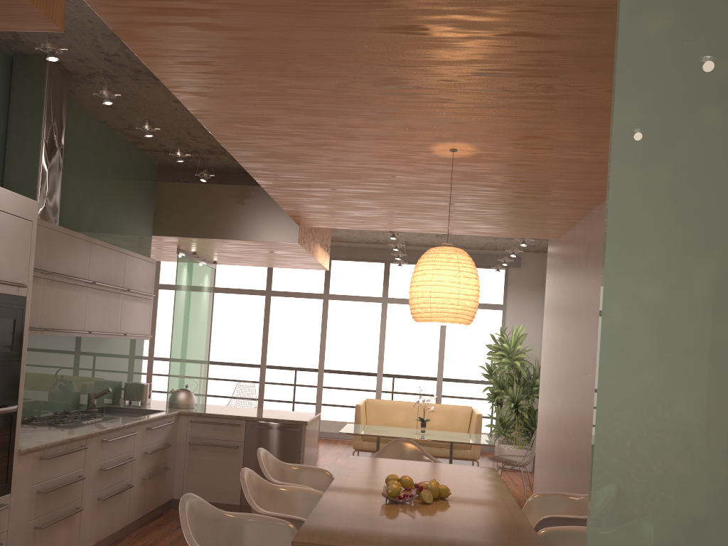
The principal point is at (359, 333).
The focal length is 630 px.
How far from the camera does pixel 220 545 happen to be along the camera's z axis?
3006 millimetres

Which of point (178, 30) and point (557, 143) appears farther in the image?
point (557, 143)

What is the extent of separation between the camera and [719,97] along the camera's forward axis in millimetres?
969

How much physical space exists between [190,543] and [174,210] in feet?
15.4

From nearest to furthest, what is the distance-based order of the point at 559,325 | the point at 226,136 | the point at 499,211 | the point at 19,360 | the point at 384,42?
1. the point at 384,42
2. the point at 19,360
3. the point at 226,136
4. the point at 499,211
5. the point at 559,325

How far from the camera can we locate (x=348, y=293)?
10.8 metres

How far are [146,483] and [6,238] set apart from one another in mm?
2583

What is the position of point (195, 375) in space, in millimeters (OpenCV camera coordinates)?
(-2152, 540, 8254)

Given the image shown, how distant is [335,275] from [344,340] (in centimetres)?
113

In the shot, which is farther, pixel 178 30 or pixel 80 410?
pixel 80 410

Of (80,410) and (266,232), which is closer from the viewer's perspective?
(80,410)

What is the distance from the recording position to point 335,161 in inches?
162

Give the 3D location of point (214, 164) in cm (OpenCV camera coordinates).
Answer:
(-151, -177, 655)

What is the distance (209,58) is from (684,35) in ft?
7.27

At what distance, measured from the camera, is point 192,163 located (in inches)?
259

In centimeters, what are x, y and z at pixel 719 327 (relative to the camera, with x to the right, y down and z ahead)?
(55, -1, 96)

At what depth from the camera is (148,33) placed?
253cm

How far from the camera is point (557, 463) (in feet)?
18.2

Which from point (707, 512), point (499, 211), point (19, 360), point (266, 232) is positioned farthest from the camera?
point (266, 232)

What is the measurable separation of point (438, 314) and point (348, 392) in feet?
24.2

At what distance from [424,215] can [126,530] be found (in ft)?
11.7

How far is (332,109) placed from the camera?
321 cm

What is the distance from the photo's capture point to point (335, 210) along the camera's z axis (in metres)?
5.56
